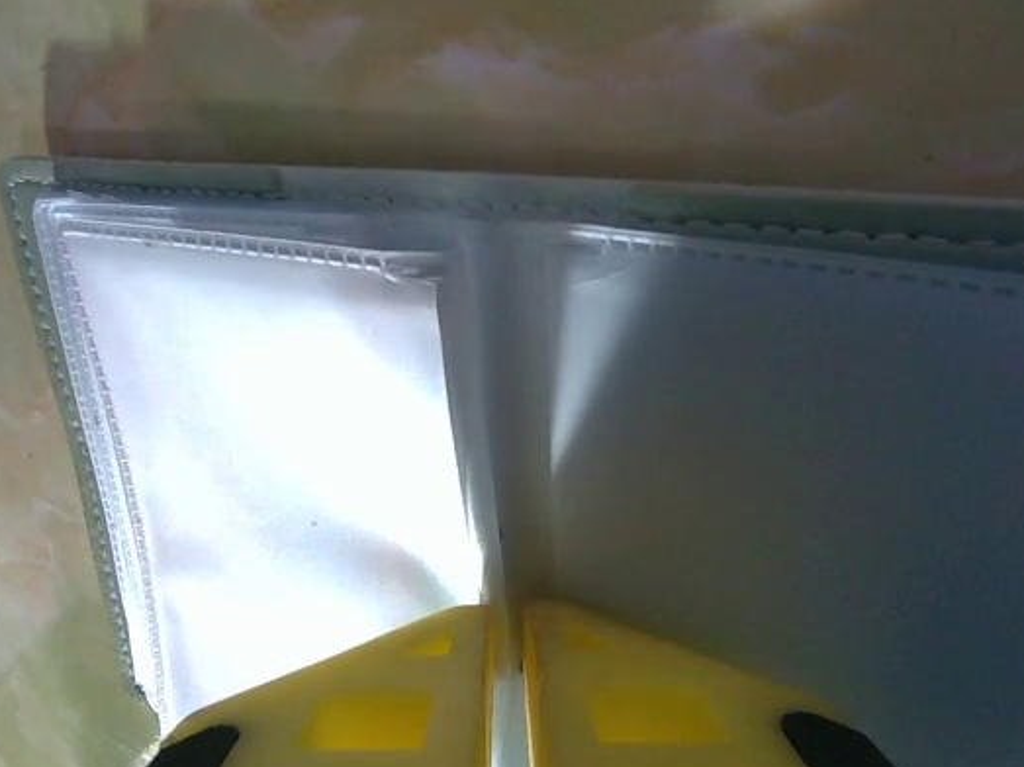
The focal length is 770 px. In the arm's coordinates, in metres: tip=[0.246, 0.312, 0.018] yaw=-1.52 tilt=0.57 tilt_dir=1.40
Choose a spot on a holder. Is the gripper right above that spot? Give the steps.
Holder: at (842, 458)
Going straight down, the gripper lands at: (516, 631)
Error right in the image ≈ 0.035 m
Error up in the image ≈ 0.031 m
Image right, in the arm's axes = (cos(yaw), sin(yaw)) = (cos(-1.52), sin(-1.52)) = (0.051, -0.999)
Image up, in the arm's axes = (-sin(yaw), cos(yaw)) = (0.999, 0.051)
Move = error right · image right + error up · image up = 0.035 · (0.051, -0.999) + 0.031 · (0.999, 0.051) = (0.033, -0.033) m
Goal = tip + move = (0.246, 0.312) + (0.033, -0.033) = (0.279, 0.279) m
Length of the move = √(0.033² + (-0.033)²) = 0.047 m
Lined up (within 0.02 m)? 0.047 ≥ 0.02, so no
